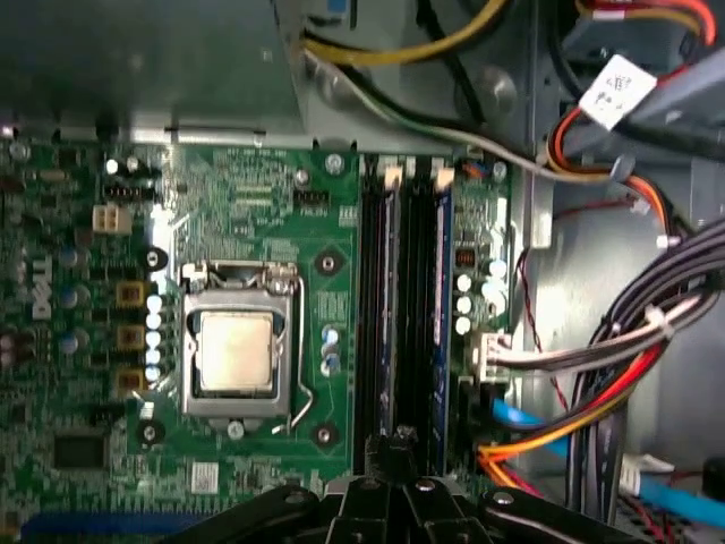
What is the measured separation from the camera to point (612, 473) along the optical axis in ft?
0.476

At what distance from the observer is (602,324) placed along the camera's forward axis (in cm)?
16.3

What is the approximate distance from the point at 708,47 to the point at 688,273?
2.65 inches

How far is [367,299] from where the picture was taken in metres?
0.195

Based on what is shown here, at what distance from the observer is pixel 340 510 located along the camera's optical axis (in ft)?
0.326

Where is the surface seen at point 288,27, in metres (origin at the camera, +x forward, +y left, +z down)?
(0.130, 0.021, -0.073)

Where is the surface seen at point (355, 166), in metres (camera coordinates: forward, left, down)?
(0.196, 0.003, -0.049)

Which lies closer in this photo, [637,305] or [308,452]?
[637,305]

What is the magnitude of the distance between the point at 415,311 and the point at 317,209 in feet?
0.199

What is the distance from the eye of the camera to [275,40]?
119 mm

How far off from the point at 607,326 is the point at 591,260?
0.228 feet

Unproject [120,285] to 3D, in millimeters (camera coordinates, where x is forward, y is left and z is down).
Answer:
(185, 100, 3)

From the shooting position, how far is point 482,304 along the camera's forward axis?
0.195 metres

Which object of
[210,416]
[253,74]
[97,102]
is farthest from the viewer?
[210,416]

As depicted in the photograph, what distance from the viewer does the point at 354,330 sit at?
0.197 m

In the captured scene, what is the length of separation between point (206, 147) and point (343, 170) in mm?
60

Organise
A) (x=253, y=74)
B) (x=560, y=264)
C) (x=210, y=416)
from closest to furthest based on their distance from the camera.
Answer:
(x=253, y=74)
(x=210, y=416)
(x=560, y=264)

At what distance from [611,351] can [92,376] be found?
0.672 feet

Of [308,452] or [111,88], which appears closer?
[111,88]

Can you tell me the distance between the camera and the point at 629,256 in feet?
0.723

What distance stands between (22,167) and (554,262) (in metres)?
0.243

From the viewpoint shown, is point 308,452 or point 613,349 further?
point 308,452

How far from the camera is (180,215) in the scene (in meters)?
0.193
